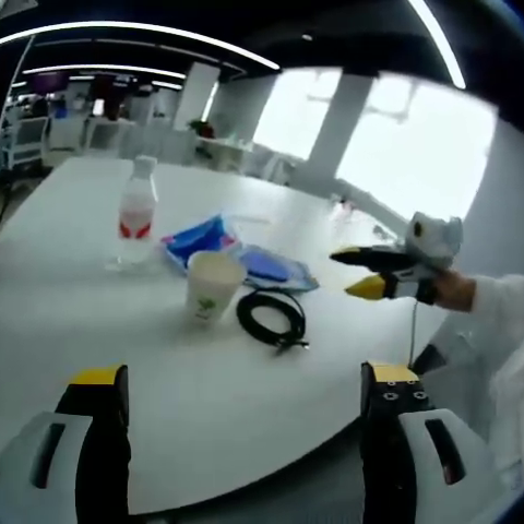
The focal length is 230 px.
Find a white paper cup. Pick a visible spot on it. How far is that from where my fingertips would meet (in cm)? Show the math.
Where the fingertips would meet: pixel (232, 357), depth ≈ 12.4 cm
White paper cup: pixel (213, 297), depth ≈ 27.7 cm
Ahead = object depth - fingertip depth = 27.7 - 12.4 = 15.3 cm
Right of the fingertips ≈ -2.6 cm
Down from the fingertips ≈ -1.5 cm
Total distance = √(ahead² + right² + down²) = √(15.3² + (-2.6)² + (-1.5)²) = 15.6 cm
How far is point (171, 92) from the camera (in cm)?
432.7
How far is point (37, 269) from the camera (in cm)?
26.7
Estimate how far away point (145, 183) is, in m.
0.28
